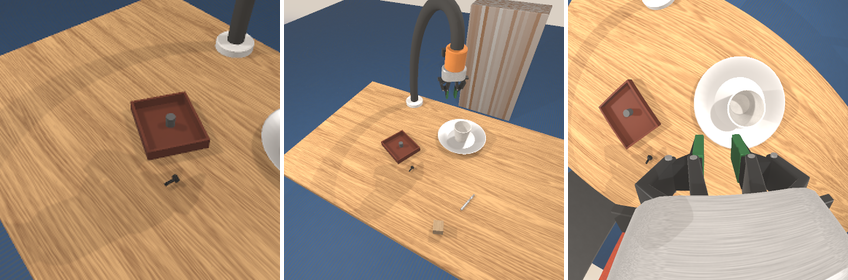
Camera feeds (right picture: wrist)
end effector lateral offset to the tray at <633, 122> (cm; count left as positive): 19.4
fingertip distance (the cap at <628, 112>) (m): 0.300
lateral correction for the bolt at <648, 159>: left
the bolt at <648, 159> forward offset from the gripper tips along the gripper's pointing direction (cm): 22.7
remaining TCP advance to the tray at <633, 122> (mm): 246
